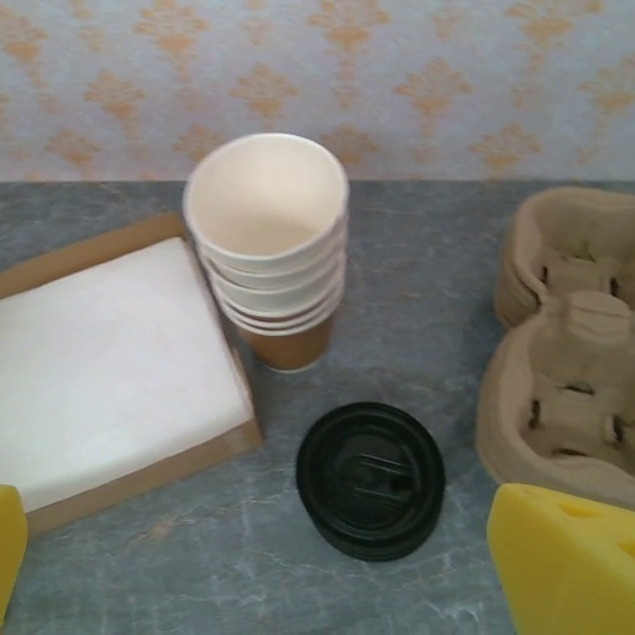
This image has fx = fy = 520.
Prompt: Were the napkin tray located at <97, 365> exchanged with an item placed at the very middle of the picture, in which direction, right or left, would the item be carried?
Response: left

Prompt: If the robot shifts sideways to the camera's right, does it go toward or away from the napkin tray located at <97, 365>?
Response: away from

